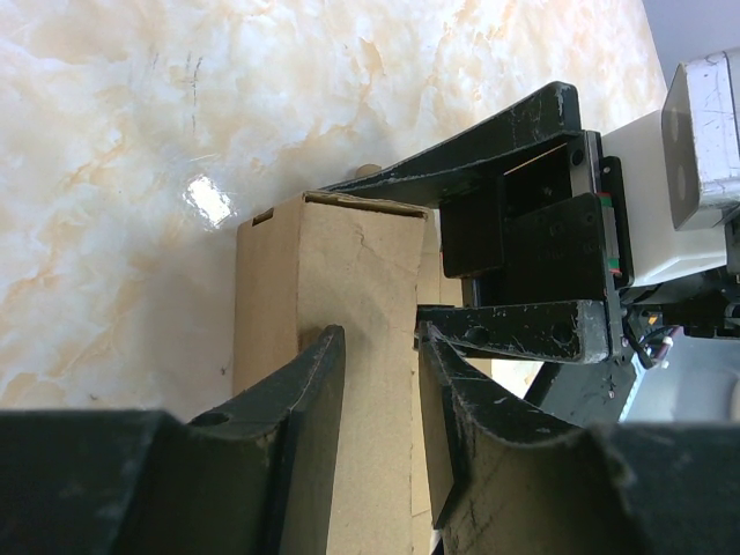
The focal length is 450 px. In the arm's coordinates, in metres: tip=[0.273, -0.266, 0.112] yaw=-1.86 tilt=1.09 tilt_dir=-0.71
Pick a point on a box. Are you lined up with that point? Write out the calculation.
Box: pixel (327, 259)
Spot straight below the gripper: (362, 335)
Gap right in the image ≈ -0.013 m
Gap up in the image ≈ 0.025 m
Image right, in the arm's axes = (cos(yaw), sin(yaw)) = (cos(-1.86), sin(-1.86)) = (-0.285, -0.958)
Image up, in the arm's axes = (-sin(yaw), cos(yaw)) = (0.958, -0.285)
Move = gap right * image right + gap up * image up = -0.013 * (-0.285, -0.958) + 0.025 * (0.958, -0.285) = (0.028, 0.005) m
Target = tip + move = (0.273, -0.266) + (0.028, 0.005) = (0.301, -0.261) m
Distance to move = sqrt(0.028^2 + 0.005^2) = 0.028 m
Lined up (within 0.02 m)? 0.028 >= 0.02, so no
